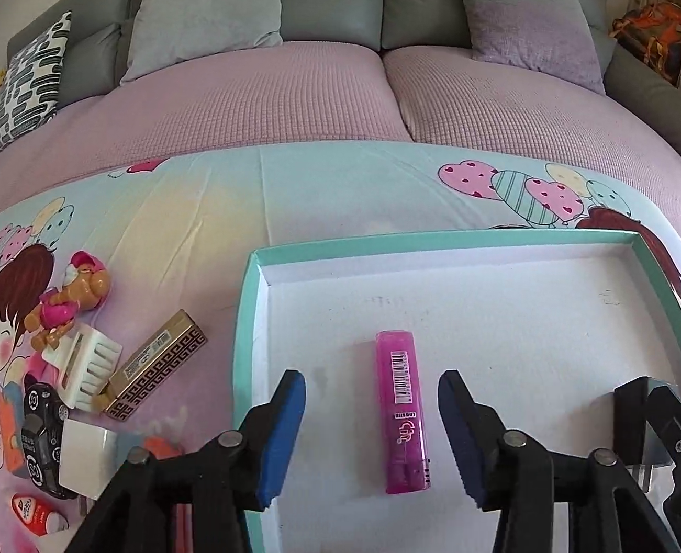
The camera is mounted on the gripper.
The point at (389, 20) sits 25 inches from the camera.
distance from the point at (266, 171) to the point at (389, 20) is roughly 28 inches
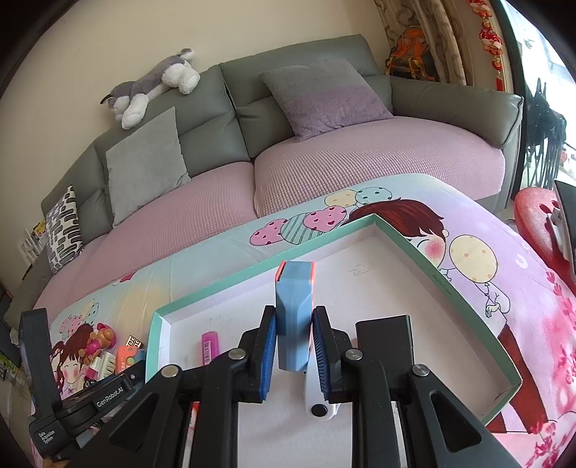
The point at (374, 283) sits 8 inches from the camera.
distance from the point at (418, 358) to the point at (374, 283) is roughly 3 inches
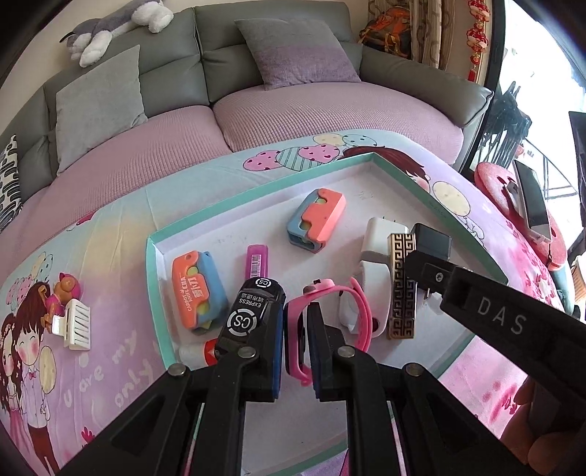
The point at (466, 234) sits 7 inches from the camera.
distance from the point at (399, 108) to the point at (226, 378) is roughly 29 inches
